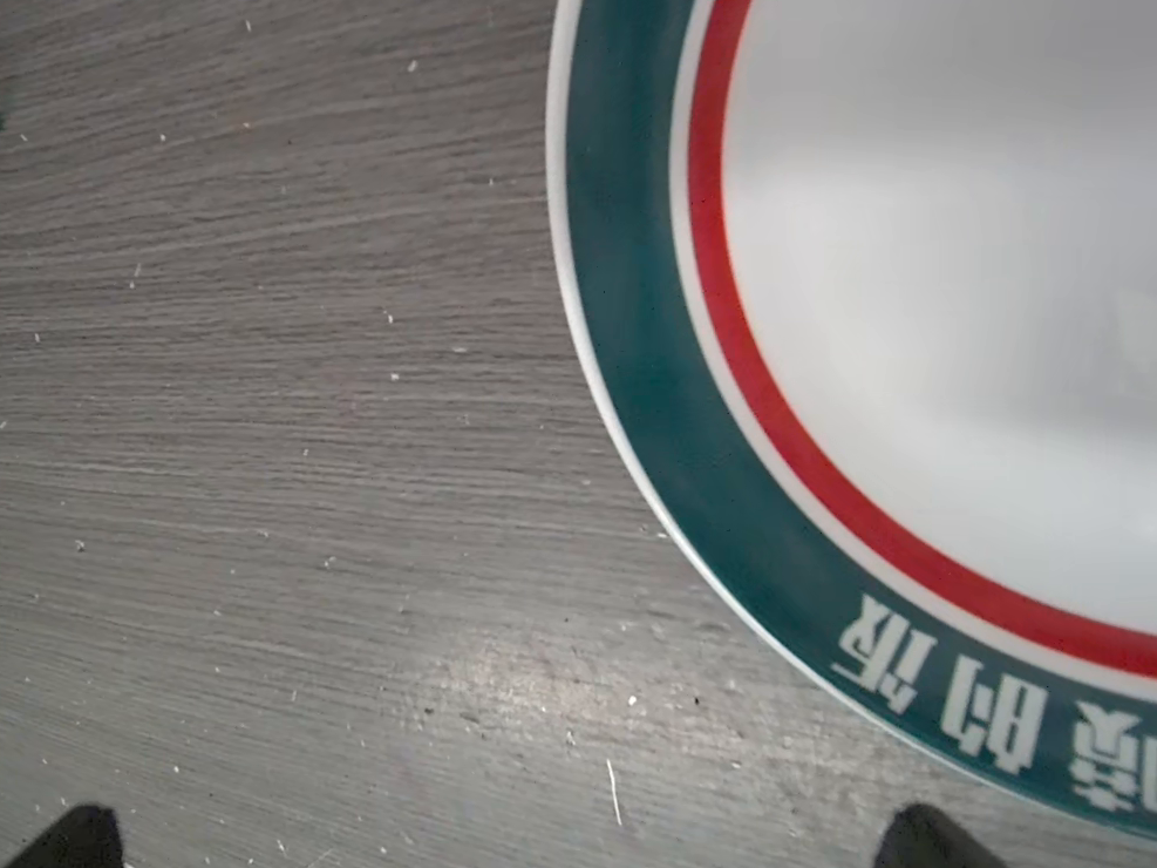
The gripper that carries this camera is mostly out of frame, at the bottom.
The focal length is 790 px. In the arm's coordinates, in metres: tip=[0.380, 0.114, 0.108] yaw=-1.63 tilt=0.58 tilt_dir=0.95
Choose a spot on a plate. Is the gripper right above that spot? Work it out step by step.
Plate: pixel (1115, 104)
Where the gripper would land: (726, 575)
Error right in the picture ≈ 0.057 m
Error up in the picture ≈ 0.086 m
Picture right, in the arm's axes = (cos(yaw), sin(yaw)) = (cos(-1.63), sin(-1.63)) = (-0.059, -0.998)
Picture up, in the arm's axes = (-sin(yaw), cos(yaw)) = (0.998, -0.059)
Move = error right × picture right + error up × picture up = 0.057 × (-0.059, -0.998) + 0.086 × (0.998, -0.059) = (0.082, -0.062) m
Goal = tip + move = (0.380, 0.114) + (0.082, -0.062) = (0.462, 0.052) m
Length of the move = √(0.082² + (-0.062)²) = 0.103 m
Lined up (within 0.02 m)? 0.103 ≥ 0.02, so no
